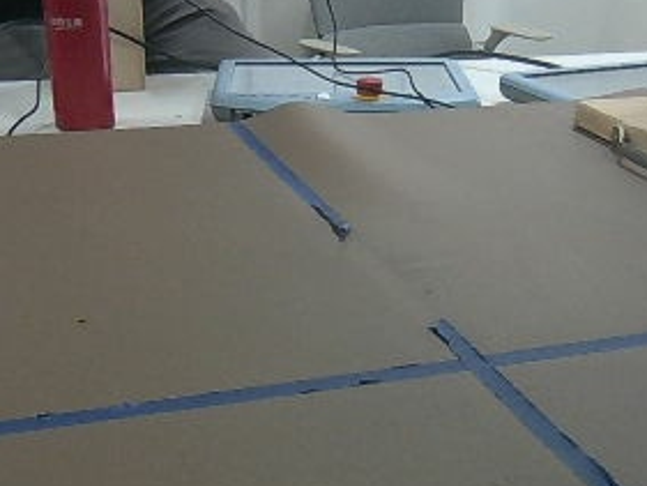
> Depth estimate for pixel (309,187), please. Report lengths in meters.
Pixel (309,187) sits about 0.638 meters away.
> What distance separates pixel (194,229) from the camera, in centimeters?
It's 56.5 centimeters away.
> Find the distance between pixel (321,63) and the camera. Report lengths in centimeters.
Maybe 136.2 centimeters.
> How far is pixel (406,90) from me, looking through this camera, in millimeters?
Roughly 1233 millimeters from the viewpoint.
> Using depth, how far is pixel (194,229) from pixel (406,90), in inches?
Close to 27.8 inches.
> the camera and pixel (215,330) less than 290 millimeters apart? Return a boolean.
false
